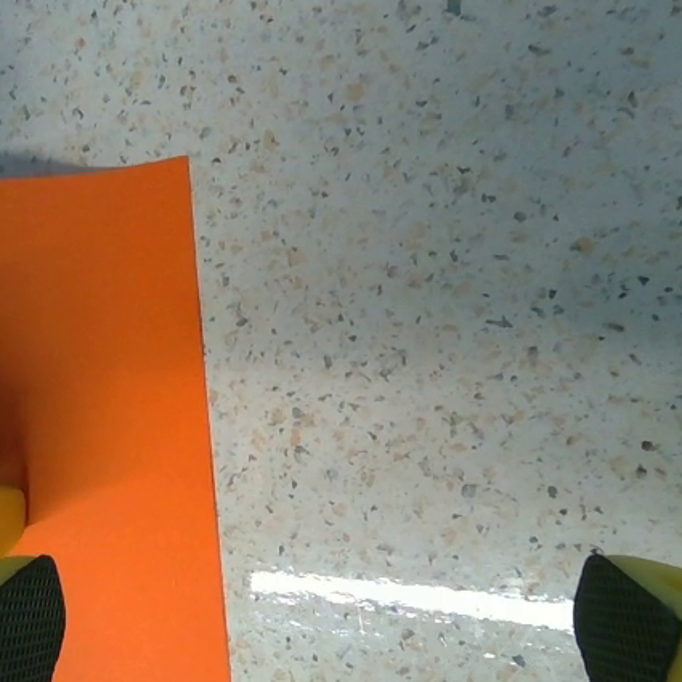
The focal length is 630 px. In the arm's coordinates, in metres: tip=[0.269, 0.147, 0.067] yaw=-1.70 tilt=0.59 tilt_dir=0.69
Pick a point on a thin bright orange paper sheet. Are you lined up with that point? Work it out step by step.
Thin bright orange paper sheet: pixel (66, 292)
Going straight down, the gripper lands at: (429, 487)
Gap right in the picture ~ -0.112 m
Gap up in the picture ~ 0.048 m
Picture right, in the arm's axes = (cos(yaw), sin(yaw)) = (cos(-1.70), sin(-1.70)) = (-0.129, -0.992)
Picture up, in the arm's axes = (-sin(yaw), cos(yaw)) = (0.992, -0.129)
Move = gap right * picture right + gap up * picture up = -0.112 * (-0.129, -0.992) + 0.048 * (0.992, -0.129) = (0.062, 0.105) m
Target = tip + move = (0.269, 0.147) + (0.062, 0.105) = (0.331, 0.252) m
Length of the move = sqrt(0.062**2 + 0.105**2) = 0.122 m
Lined up (within 0.02 m)? 0.122 >= 0.02, so no
